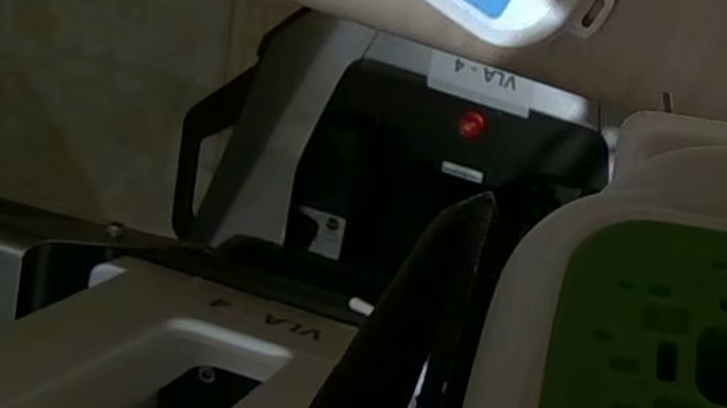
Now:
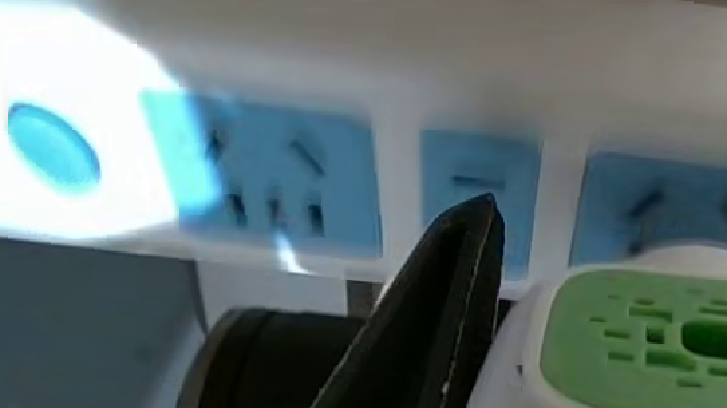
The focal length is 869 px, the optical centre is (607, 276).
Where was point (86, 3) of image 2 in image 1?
out of view
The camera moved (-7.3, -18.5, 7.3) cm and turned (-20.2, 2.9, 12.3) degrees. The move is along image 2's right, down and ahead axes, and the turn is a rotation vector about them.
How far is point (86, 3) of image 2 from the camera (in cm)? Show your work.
In image 1: out of view, so can't triangulate
Estimated depth ≈ 11.8 cm
